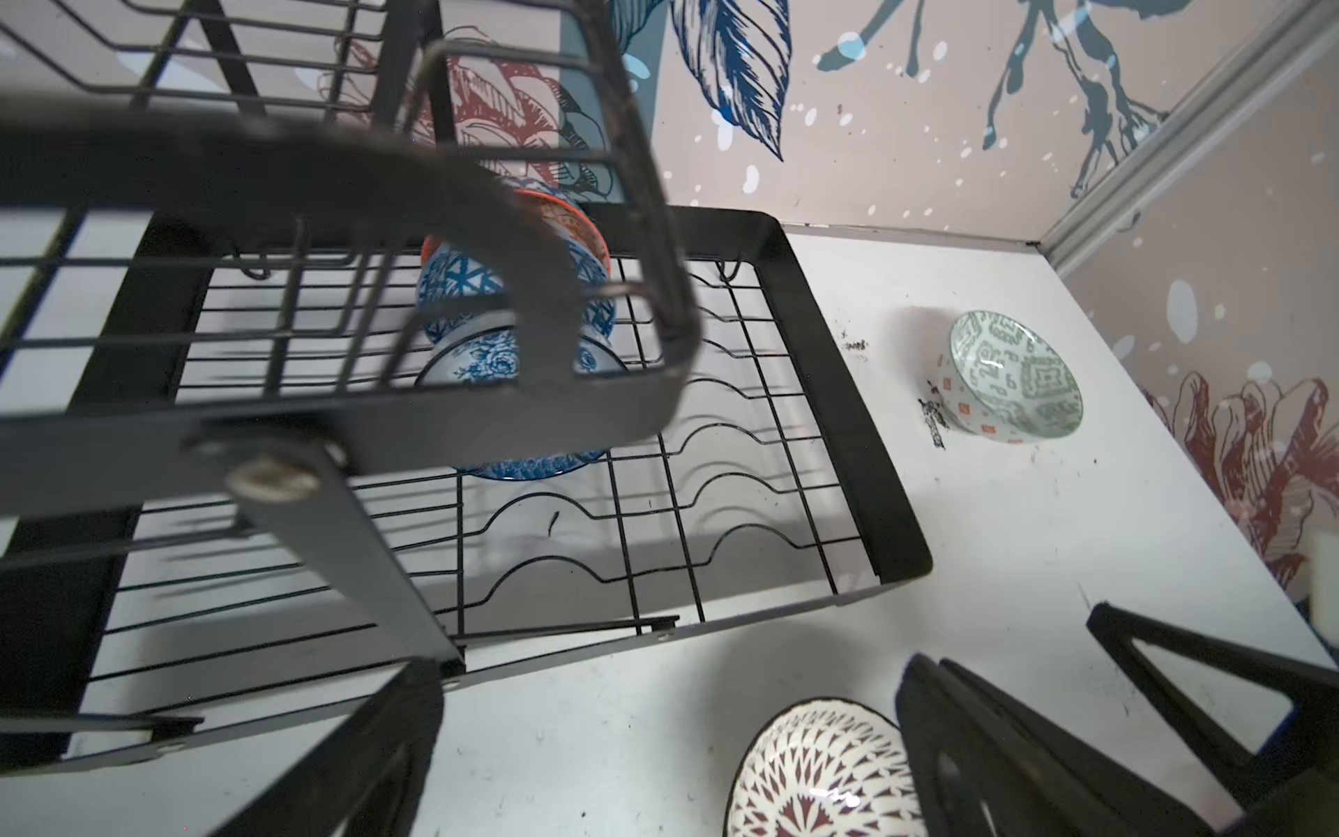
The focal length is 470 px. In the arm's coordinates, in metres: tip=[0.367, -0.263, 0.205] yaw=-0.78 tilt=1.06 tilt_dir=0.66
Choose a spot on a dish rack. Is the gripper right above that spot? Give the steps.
Dish rack: pixel (855, 405)
Going straight down, the gripper lands at: (577, 716)
Offset right in the image ≈ 0.163 m
Offset up in the image ≈ 0.165 m
Image right, in the arm's axes = (cos(yaw), sin(yaw)) = (cos(-0.78), sin(-0.78)) = (0.711, -0.703)
Image up, in the arm's axes = (-sin(yaw), cos(yaw)) = (0.703, 0.711)
Move = offset right · image right + offset up · image up = 0.163 · (0.711, -0.703) + 0.165 · (0.703, 0.711) = (0.232, 0.003) m
Target = tip + move = (0.367, -0.263) + (0.232, 0.003) = (0.599, -0.260) m
Distance to move = √(0.232² + 0.003²) = 0.232 m
Lined up (within 0.02 m)? 0.232 ≥ 0.02, so no
